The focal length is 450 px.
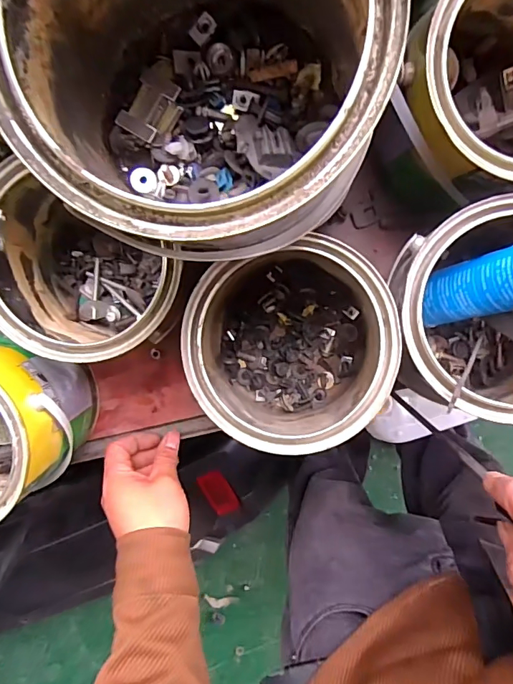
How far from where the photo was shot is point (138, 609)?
1.218 ft

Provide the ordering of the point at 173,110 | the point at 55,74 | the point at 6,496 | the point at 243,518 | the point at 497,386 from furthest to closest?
the point at 243,518 > the point at 497,386 > the point at 6,496 > the point at 173,110 > the point at 55,74

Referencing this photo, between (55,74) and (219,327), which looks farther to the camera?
(219,327)

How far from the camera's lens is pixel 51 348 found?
0.35 metres

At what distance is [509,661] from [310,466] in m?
0.59

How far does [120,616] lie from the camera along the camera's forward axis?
1.220 ft

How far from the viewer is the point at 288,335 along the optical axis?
0.47 m

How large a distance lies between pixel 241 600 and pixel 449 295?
4.213 ft

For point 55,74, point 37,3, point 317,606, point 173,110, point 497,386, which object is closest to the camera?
point 37,3

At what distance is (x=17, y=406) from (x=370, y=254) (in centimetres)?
36.4

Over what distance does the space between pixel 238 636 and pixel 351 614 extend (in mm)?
1058

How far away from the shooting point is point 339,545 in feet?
1.94

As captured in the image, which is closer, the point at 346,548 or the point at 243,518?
the point at 346,548

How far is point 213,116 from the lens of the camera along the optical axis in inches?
12.02

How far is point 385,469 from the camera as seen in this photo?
1244mm

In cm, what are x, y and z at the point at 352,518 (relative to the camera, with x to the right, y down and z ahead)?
(14.7, 27.0, 68.9)

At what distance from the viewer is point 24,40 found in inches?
8.05

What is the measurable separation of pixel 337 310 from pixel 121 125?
26.9 centimetres

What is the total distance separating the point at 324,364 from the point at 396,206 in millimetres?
178

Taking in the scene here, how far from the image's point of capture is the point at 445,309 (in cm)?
37.8

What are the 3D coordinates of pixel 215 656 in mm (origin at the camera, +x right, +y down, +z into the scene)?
(-124, 943, 1353)

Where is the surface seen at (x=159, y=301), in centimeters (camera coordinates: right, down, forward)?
(-7.5, -3.1, 34.7)
